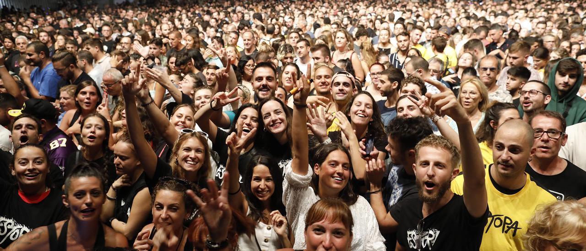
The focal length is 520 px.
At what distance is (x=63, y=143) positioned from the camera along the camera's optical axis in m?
4.61

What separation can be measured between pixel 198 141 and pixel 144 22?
1456 cm

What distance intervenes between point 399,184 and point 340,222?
3.10 feet

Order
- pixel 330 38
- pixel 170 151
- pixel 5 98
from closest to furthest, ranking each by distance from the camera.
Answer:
pixel 170 151 → pixel 5 98 → pixel 330 38

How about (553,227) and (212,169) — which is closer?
(553,227)

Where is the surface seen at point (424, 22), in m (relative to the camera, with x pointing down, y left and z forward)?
(-3.20, -4.08, 15.96)

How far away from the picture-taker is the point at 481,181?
2494mm

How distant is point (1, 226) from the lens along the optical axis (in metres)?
3.40

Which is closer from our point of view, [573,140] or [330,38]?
[573,140]

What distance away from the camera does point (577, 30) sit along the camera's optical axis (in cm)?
1025

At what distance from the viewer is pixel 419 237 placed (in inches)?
115

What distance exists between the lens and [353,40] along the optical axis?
10.3m

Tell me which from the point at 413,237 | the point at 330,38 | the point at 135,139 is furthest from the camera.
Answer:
the point at 330,38

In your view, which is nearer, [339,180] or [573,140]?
[339,180]

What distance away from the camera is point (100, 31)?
1714 cm

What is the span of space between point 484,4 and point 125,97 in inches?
847

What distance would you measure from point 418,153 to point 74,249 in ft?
6.62

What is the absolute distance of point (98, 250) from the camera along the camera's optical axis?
282 cm

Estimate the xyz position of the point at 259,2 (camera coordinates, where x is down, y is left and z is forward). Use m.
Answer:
(-5.92, 1.60, 24.81)

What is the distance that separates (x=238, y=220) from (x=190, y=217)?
42 centimetres

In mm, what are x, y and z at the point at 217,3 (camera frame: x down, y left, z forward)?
(-5640, 3516, 23906)

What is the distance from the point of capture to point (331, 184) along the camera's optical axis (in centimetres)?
334

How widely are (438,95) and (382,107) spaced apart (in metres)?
3.14
